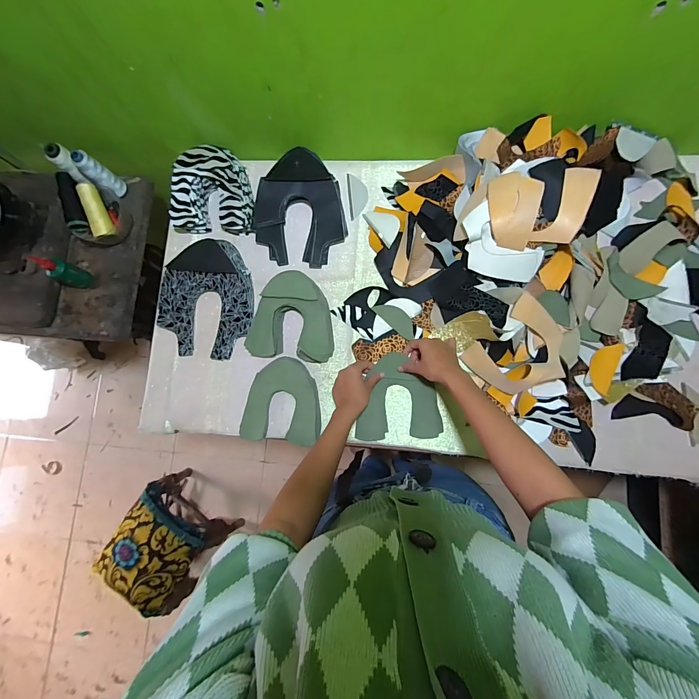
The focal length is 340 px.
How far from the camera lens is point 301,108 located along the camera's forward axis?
0.62 meters

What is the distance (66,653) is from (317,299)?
176.6 cm

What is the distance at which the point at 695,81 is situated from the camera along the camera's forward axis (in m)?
0.52

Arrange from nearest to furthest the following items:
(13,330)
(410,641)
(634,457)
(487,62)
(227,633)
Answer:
(410,641) < (227,633) < (487,62) < (634,457) < (13,330)

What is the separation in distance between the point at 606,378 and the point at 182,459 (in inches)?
57.61

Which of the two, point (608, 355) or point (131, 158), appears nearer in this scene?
point (608, 355)

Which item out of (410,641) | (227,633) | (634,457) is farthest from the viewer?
(634,457)

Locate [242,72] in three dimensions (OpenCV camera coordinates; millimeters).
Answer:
(-175, -454, 559)

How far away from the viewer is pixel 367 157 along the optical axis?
2.302ft

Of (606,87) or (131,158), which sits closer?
(606,87)

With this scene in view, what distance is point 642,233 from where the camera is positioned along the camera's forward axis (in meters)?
0.61

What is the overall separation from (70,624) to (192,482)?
0.70m

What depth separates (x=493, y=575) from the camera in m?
0.24

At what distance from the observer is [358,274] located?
0.70 metres

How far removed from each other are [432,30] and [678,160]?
52.5cm

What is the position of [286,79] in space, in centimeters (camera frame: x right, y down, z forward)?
(-10.5, -44.6, 56.5)

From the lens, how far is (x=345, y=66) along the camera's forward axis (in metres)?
0.52

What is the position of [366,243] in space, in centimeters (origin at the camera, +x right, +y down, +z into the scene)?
(3.6, -21.9, 70.1)

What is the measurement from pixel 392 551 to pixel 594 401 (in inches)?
20.79

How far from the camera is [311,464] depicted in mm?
464

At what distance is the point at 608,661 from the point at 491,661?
6.9 centimetres

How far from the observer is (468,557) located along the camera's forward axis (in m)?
0.26

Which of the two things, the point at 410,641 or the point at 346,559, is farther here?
the point at 346,559
